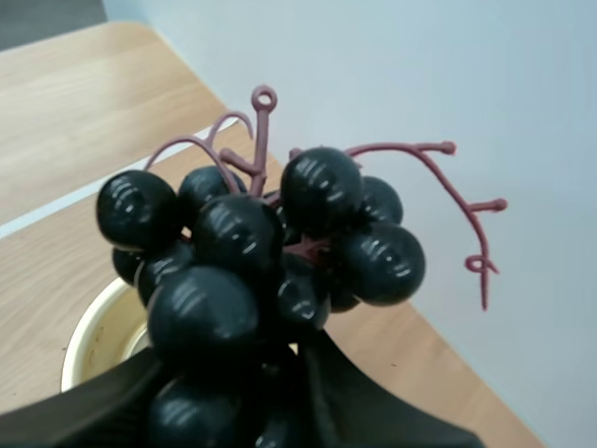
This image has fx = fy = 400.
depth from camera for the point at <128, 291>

27.9cm

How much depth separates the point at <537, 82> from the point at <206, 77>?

27.4cm

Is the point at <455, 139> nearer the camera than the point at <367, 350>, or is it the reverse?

the point at <455, 139>

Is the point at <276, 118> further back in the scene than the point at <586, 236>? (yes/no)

yes

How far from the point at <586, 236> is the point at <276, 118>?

29.1cm

